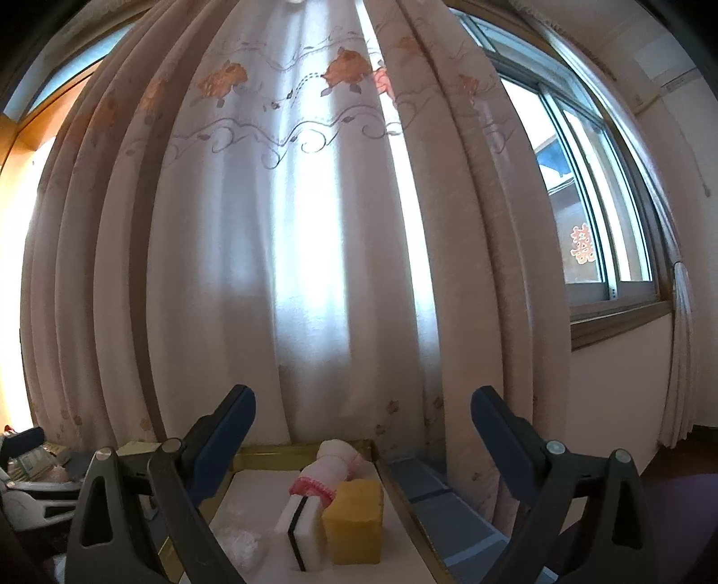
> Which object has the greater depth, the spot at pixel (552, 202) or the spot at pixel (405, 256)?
The spot at pixel (552, 202).
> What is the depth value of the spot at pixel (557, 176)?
~73cm.
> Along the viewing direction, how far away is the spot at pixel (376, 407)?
~36cm.
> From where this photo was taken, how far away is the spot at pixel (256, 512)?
~23cm.
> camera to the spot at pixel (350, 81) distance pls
~34cm.
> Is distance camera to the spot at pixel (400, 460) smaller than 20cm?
No.
